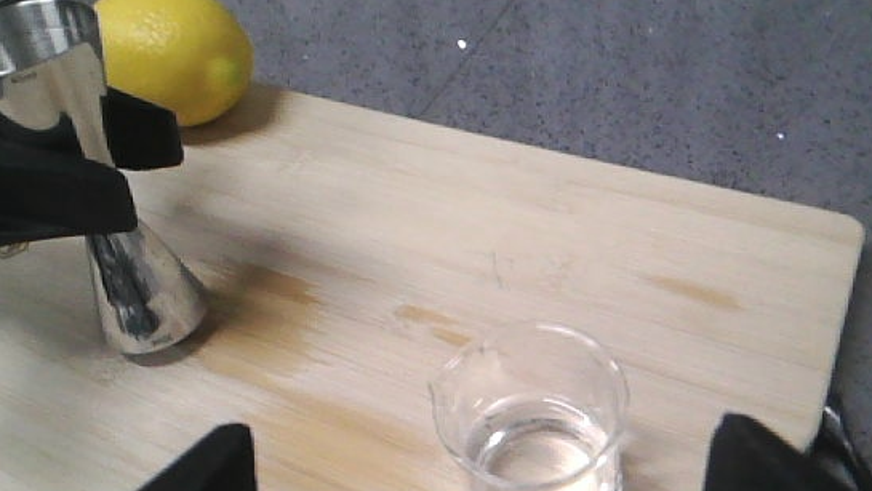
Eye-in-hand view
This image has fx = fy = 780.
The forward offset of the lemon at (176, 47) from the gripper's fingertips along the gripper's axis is 0.262 m.
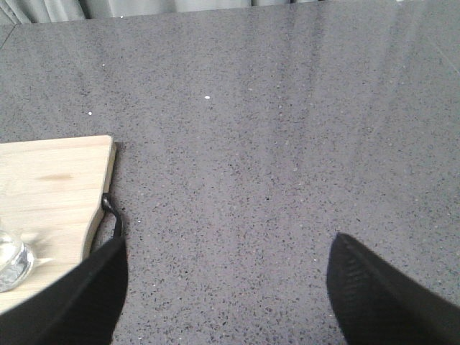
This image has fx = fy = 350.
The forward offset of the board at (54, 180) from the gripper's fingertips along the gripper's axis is 0.239 m.
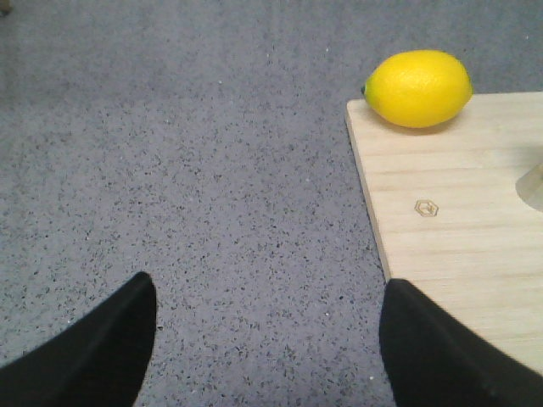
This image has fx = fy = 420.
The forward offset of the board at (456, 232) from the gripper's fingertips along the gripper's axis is 0.177 m.
